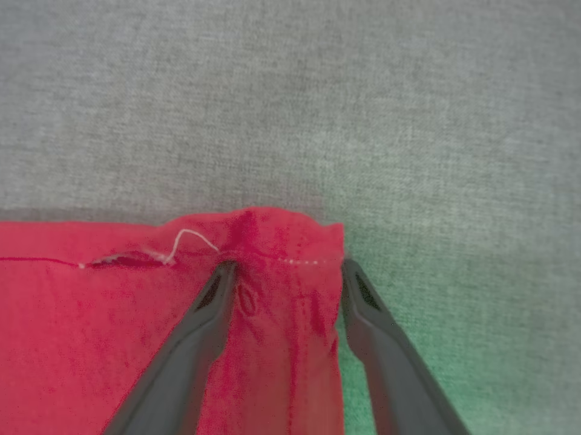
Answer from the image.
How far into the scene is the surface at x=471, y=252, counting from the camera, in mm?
109mm.
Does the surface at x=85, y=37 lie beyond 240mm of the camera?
no
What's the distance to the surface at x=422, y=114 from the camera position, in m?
The depth is 0.114m.
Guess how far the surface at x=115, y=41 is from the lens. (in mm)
Looks like 116mm.
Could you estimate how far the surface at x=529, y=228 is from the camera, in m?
I'd estimate 0.110m.
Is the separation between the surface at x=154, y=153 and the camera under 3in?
no
